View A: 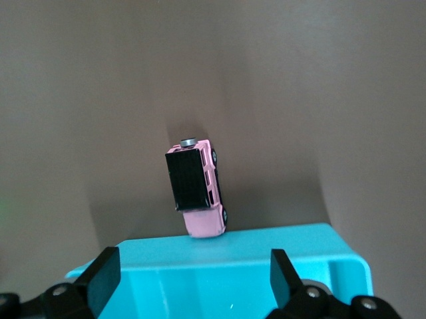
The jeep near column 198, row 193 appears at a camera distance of 29.2 centimetres.
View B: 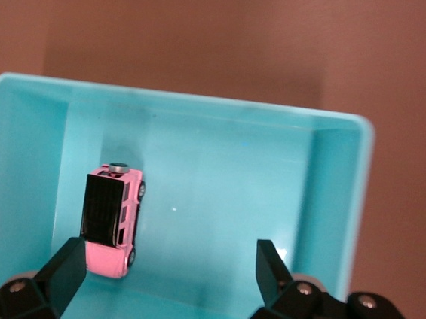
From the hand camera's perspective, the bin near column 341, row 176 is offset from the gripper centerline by 2.1 centimetres up.
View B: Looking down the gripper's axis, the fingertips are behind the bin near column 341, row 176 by 7.6 centimetres.
